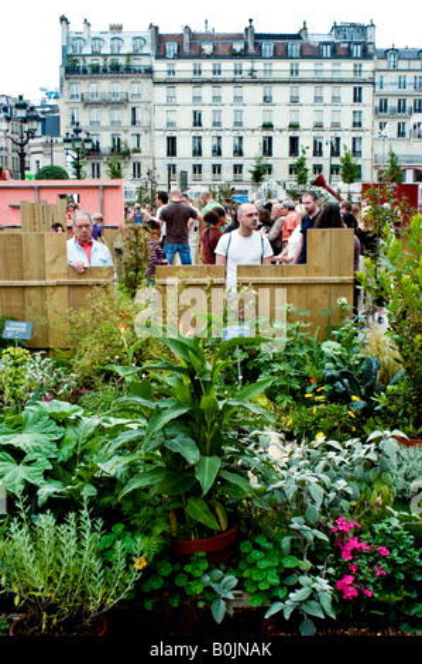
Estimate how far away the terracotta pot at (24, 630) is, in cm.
269.1
